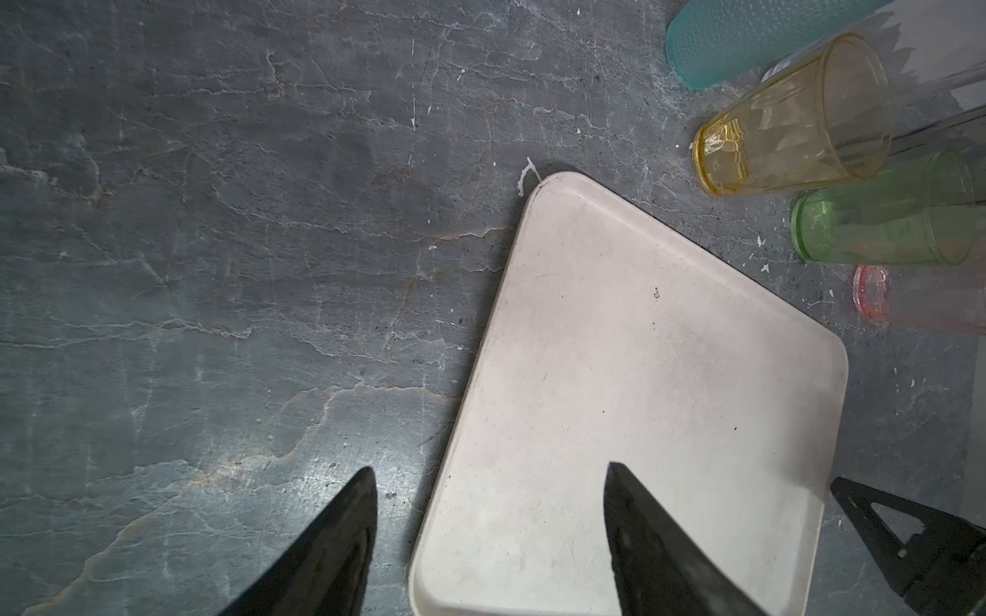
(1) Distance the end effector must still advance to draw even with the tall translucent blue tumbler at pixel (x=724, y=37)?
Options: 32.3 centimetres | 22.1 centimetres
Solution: 22.1 centimetres
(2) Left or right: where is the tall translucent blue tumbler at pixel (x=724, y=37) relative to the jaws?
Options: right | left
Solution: right
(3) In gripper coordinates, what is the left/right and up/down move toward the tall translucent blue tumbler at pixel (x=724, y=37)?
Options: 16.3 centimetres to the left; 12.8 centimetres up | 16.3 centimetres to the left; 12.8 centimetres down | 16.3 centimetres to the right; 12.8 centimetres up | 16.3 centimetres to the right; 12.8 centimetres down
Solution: 16.3 centimetres to the right; 12.8 centimetres up
